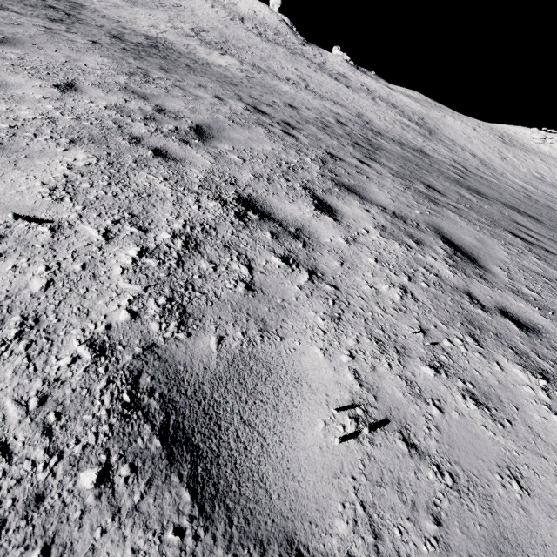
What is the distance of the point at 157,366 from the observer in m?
1.31

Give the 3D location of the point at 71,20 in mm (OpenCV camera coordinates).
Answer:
(-7283, -9092, 9812)

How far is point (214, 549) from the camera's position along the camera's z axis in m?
0.90

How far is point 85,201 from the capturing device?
2.11 m

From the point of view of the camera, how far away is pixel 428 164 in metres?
12.8

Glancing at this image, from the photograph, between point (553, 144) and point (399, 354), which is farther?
point (553, 144)

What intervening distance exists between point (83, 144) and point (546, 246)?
26.8 ft

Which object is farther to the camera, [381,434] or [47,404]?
[381,434]

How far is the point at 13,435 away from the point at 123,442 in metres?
0.35

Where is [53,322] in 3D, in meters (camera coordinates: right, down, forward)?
(-1.07, 0.21, 1.32)

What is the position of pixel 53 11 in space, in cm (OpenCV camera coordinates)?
(-806, -956, 998)

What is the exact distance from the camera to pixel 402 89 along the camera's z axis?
185 ft

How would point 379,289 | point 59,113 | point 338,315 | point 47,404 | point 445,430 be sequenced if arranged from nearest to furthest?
point 47,404 → point 445,430 → point 338,315 → point 379,289 → point 59,113

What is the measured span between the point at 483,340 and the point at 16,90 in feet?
18.7

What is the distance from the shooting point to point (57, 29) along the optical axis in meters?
7.63

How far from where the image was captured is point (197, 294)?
1733 mm

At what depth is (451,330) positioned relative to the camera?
224 cm

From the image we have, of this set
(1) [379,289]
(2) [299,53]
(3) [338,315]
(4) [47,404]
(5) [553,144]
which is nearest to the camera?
(4) [47,404]

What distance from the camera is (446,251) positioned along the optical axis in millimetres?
3572

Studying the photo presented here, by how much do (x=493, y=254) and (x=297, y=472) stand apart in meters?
4.37

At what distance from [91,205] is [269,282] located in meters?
1.45

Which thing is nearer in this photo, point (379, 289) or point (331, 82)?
point (379, 289)

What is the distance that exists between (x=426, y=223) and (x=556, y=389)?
276 cm
